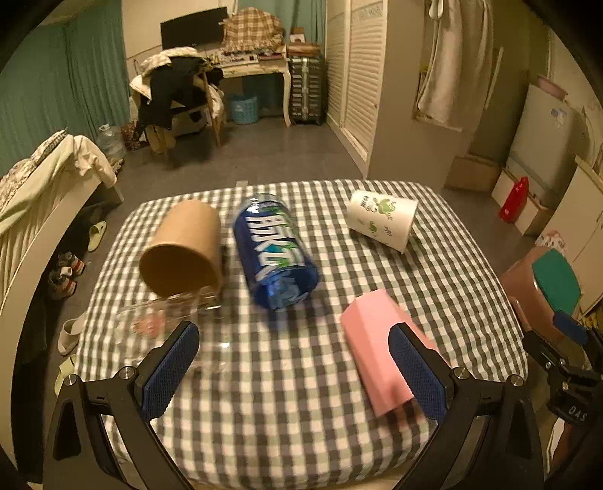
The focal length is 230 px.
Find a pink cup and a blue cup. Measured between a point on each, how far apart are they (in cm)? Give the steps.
Pink cup: pixel (377, 351), depth ~ 15.6 cm
Blue cup: pixel (275, 252), depth ~ 19.6 cm
Difference across the image ~ 10.8 cm
Depth difference = 19.6 - 15.6 = 4.0 cm
Straight-line distance = sqrt(difference across the image**2 + depth difference**2) = sqrt(10.8**2 + 4.0**2) = 11.5 cm
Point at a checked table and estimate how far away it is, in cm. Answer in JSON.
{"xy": [302, 422], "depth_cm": 16.0}
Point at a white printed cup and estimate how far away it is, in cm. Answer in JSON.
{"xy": [381, 218], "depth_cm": 25.5}
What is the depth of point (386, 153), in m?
1.153
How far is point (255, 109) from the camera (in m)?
2.059
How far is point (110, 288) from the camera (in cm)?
24.1
